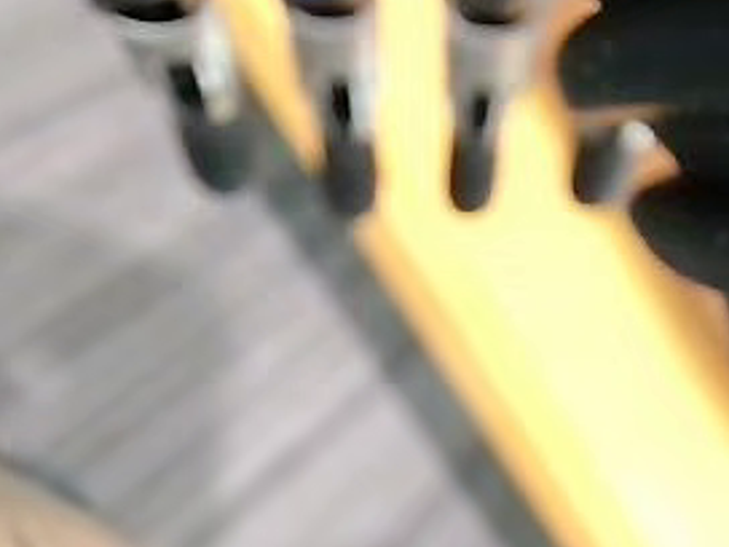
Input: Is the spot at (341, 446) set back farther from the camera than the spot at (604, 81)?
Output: yes
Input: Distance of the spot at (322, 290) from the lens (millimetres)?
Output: The camera is 614 mm from the spot at (322, 290).
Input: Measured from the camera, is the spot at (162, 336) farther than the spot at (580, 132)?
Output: yes
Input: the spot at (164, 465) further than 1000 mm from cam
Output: no
